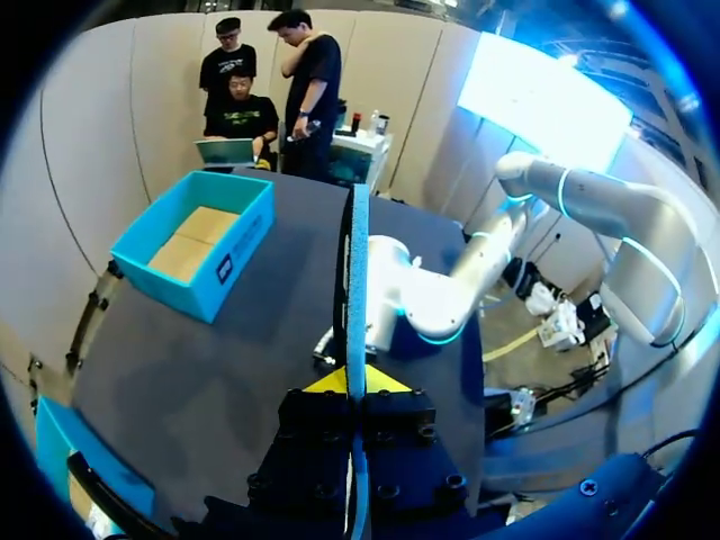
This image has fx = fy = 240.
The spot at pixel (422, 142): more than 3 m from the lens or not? no
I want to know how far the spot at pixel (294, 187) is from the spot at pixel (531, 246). 2.24 m
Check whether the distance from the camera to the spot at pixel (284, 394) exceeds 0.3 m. yes
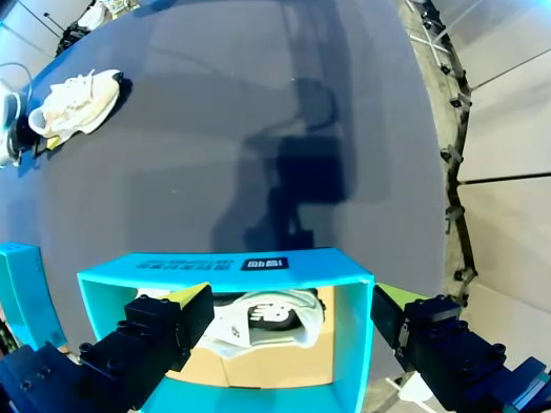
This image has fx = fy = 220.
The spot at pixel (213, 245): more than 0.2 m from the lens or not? yes
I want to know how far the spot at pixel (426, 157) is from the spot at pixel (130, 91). 0.60 m
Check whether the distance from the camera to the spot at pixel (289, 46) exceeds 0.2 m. yes
